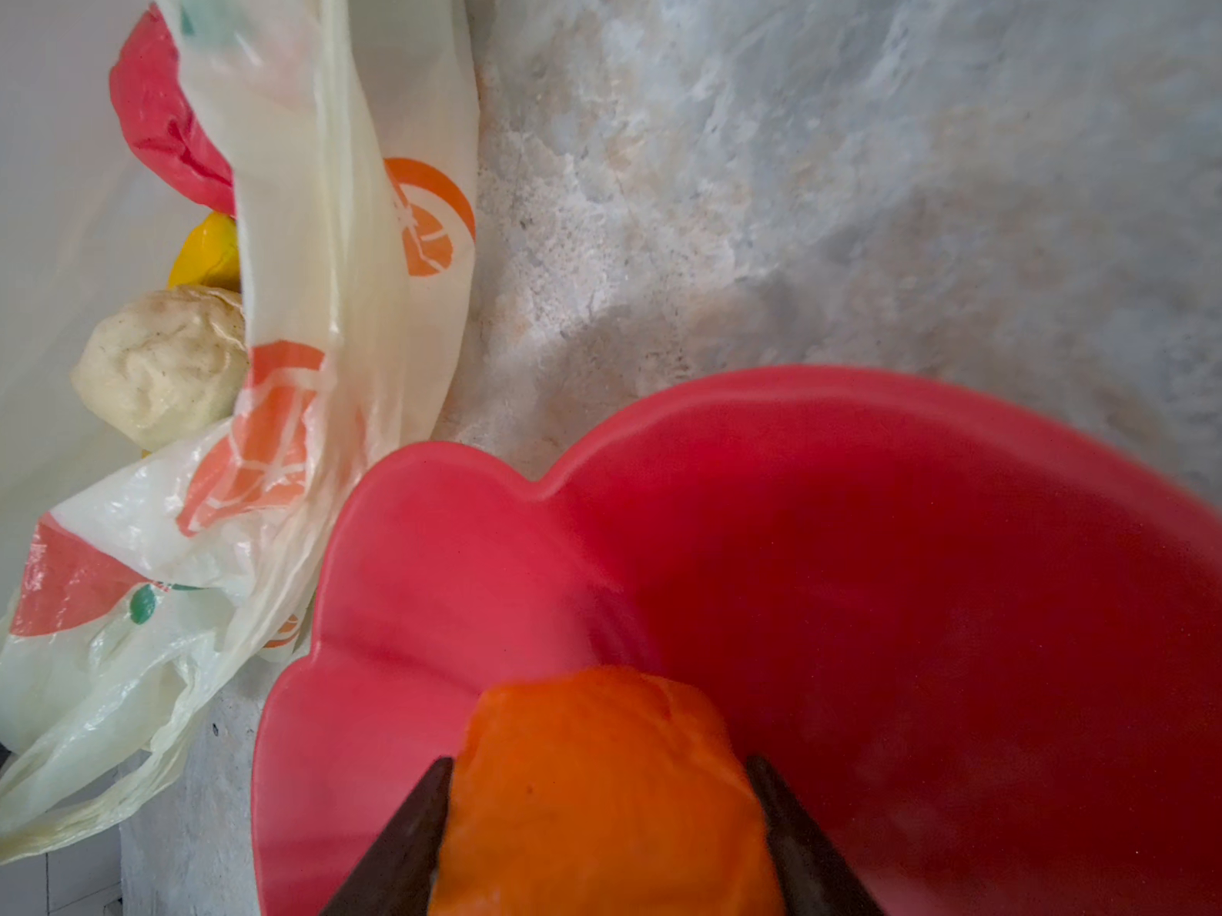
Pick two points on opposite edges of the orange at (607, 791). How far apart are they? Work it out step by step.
Actual size ~ 4.4 cm
Edge pixels: (450, 791), (751, 791)
Size in the image = 751 - 450 = 301 px
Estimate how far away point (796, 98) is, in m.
0.105
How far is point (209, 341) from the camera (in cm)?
23.3
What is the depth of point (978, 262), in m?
0.087
